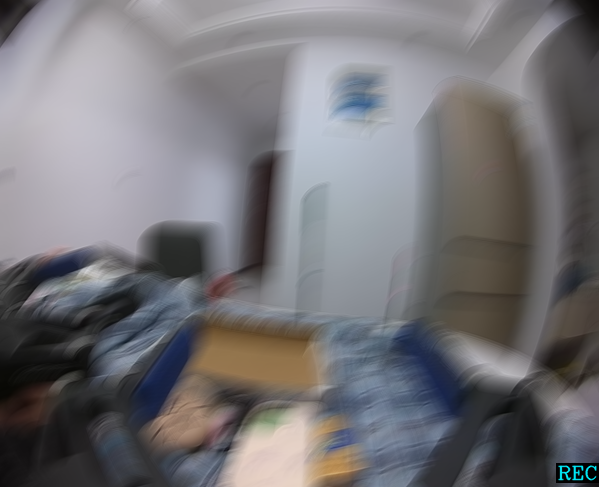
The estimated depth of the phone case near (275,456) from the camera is six inches.
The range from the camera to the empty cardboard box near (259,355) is fourteen inches.
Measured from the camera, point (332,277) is fifty-nine inches away.
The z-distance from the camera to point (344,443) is seven inches.
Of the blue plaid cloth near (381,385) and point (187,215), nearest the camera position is the blue plaid cloth near (381,385).
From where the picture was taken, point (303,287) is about sixty inches away.
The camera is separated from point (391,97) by fifty-four inches.
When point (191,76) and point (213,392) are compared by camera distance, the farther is point (191,76).
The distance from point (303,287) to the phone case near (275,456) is fifty-five inches.
